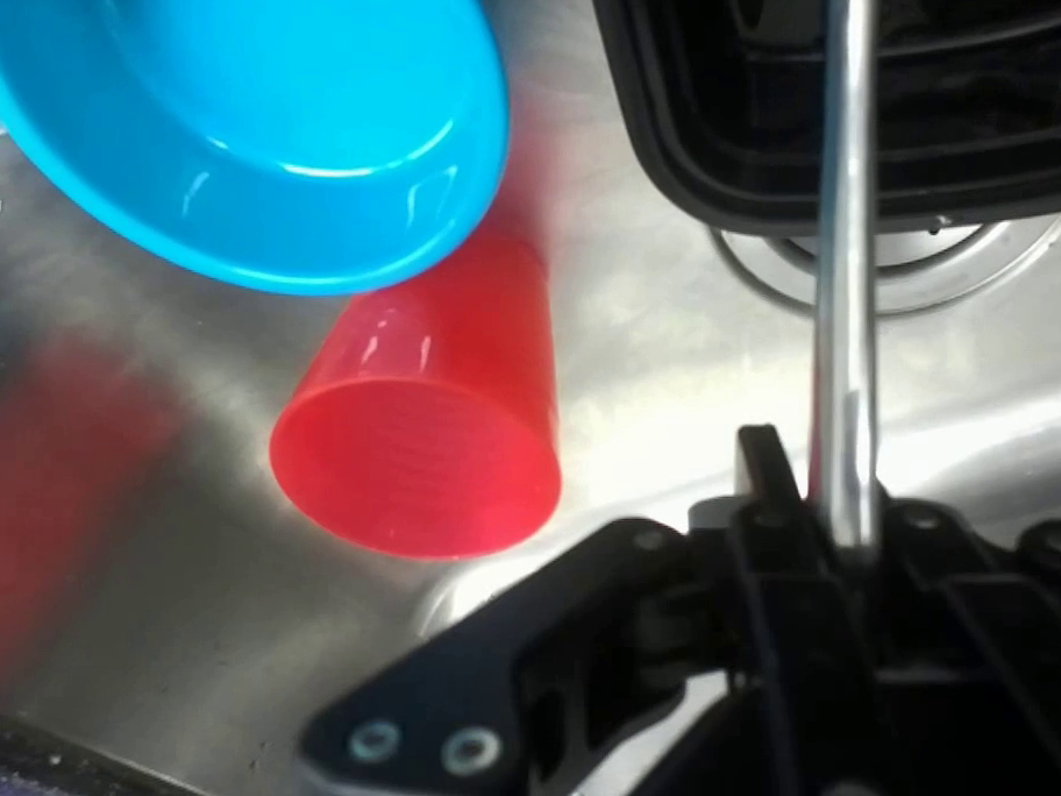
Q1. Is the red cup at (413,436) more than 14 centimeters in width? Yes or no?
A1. no

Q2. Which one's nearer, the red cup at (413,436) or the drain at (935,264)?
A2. the red cup

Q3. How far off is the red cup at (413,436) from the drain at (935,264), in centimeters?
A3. 17.4 centimeters

